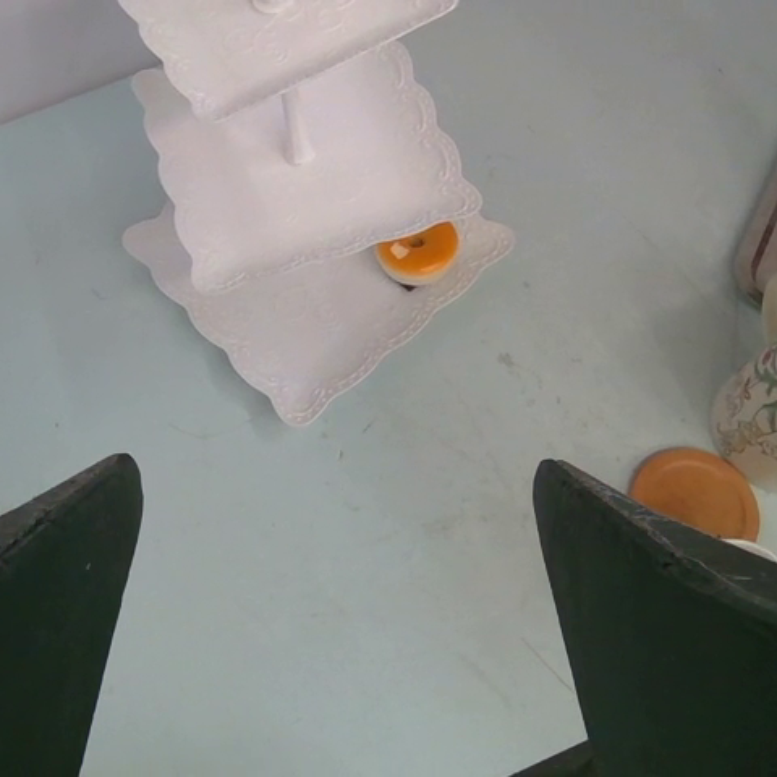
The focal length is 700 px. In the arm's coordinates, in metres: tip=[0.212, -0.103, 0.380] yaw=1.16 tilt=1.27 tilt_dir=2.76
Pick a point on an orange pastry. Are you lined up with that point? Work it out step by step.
Orange pastry: pixel (415, 258)
Where the gripper would land if lowered straight down: (385, 610)
Error right in the picture ≈ 0.032 m
Error up in the picture ≈ 0.266 m
Picture right, in the arm's axes = (cos(yaw), sin(yaw)) = (cos(1.16), sin(1.16)) = (0.399, 0.917)
Picture up, in the arm's axes = (-sin(yaw), cos(yaw)) = (-0.917, 0.399)
Move = error right * picture right + error up * picture up = 0.032 * (0.399, 0.917) + 0.266 * (-0.917, 0.399) = (-0.231, 0.135) m
Goal = tip + move = (0.212, -0.103) + (-0.231, 0.135) = (-0.019, 0.032) m
Distance to move = sqrt((-0.231)^2 + 0.135^2) = 0.268 m
Lined up (within 0.02 m)? 0.268 >= 0.02, so no
